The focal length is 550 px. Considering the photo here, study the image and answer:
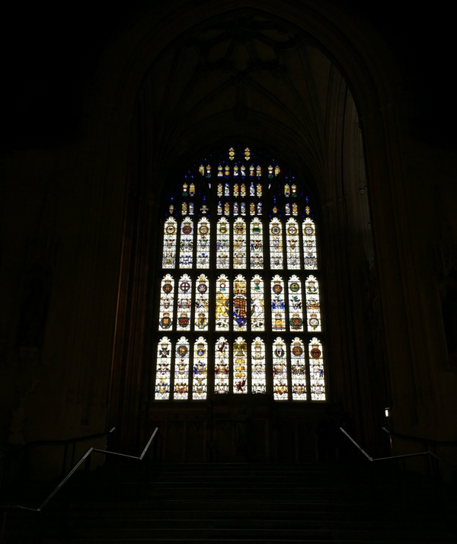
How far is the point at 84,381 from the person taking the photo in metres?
9.50

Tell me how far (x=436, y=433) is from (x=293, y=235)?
426 inches

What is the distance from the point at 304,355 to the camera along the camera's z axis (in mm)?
16844

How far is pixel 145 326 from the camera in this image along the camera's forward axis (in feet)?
54.5

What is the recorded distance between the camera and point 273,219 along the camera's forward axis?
1886cm

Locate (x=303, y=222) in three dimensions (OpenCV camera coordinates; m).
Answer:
(2.57, -1.68, 18.80)

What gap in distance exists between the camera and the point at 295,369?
16625 millimetres

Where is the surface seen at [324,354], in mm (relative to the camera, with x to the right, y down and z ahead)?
(2939, 2521, 16766)

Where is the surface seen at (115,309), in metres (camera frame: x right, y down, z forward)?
(-2.13, 0.71, 10.38)

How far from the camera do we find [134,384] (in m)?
15.7

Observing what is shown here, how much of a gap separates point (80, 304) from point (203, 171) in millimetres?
10804

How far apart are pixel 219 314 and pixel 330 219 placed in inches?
186

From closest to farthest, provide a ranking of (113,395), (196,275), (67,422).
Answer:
(67,422), (113,395), (196,275)

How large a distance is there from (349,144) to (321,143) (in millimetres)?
1189

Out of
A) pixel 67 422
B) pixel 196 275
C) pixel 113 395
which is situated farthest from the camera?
pixel 196 275

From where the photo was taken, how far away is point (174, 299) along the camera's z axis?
17.6 metres

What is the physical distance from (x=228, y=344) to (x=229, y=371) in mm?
837

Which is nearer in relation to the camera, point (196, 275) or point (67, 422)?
point (67, 422)

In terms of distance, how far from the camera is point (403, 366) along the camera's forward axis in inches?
375

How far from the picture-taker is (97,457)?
9391 mm

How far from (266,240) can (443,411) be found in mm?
10538

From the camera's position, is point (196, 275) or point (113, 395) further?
point (196, 275)

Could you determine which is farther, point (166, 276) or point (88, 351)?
point (166, 276)
